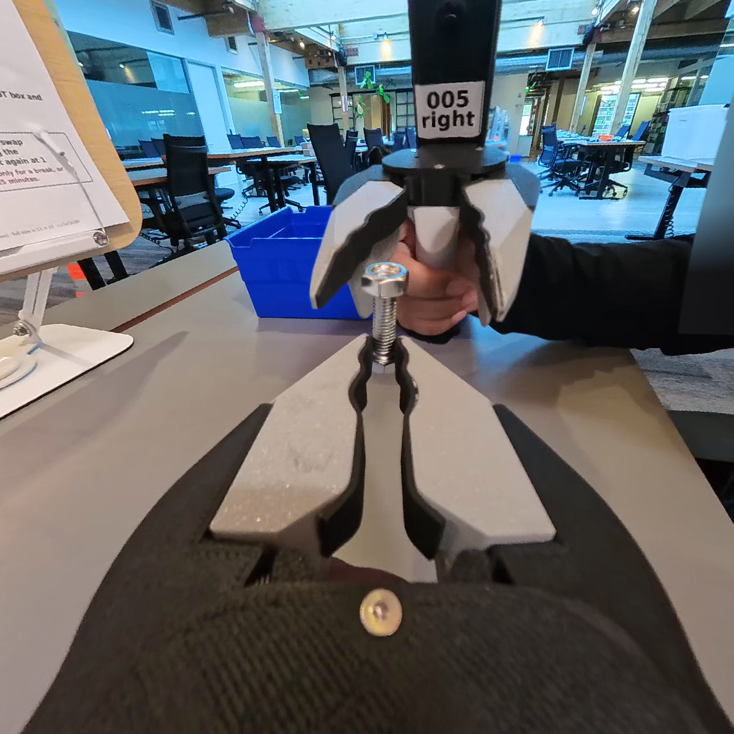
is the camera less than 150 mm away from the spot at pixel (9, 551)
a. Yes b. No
b. No
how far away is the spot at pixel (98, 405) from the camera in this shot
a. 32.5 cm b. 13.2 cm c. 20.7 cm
a. 32.5 cm
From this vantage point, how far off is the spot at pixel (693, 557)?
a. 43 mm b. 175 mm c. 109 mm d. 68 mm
b. 175 mm
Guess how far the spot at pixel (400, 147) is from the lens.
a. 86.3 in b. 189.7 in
b. 189.7 in
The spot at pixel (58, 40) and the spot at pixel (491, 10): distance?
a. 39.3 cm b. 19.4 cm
a. 39.3 cm
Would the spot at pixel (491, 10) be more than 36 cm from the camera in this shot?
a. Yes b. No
b. No
